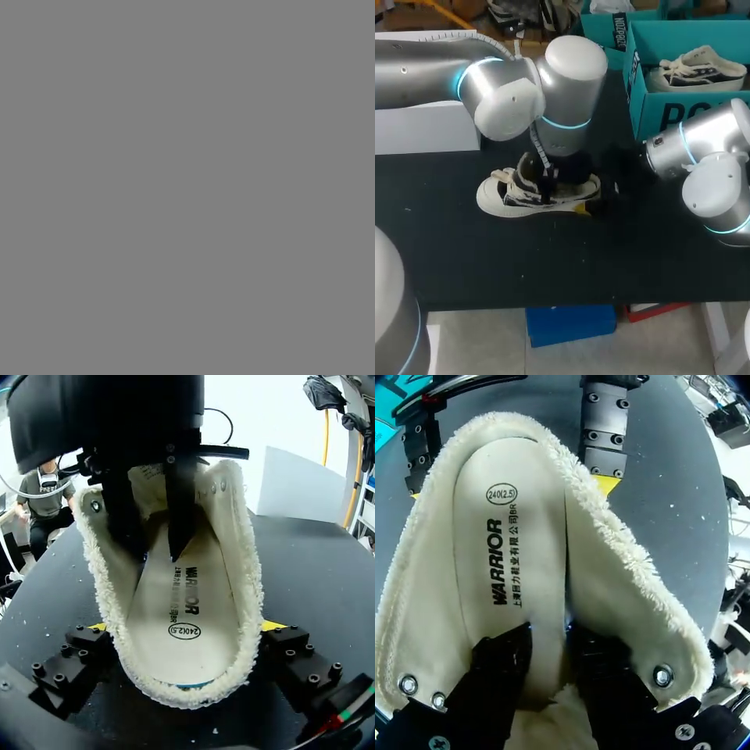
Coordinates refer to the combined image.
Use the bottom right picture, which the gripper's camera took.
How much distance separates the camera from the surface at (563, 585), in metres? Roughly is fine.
0.09 m
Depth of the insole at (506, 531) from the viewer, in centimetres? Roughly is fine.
8 cm
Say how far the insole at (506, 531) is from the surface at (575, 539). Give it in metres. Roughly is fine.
0.04 m
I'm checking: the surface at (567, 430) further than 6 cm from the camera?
yes
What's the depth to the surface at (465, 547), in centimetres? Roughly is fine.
8 cm
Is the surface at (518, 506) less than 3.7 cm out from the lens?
no
